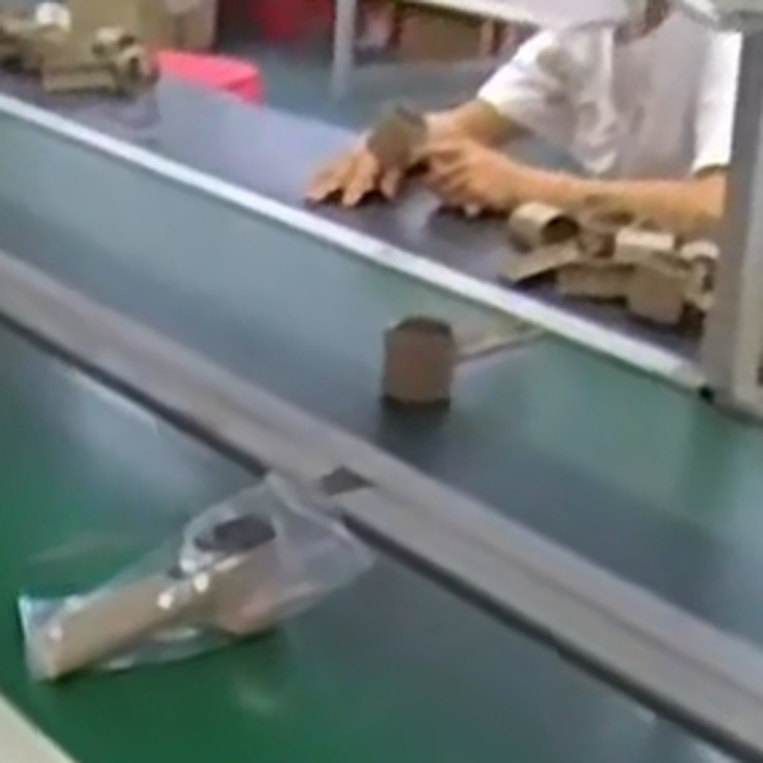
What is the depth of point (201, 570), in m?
1.044
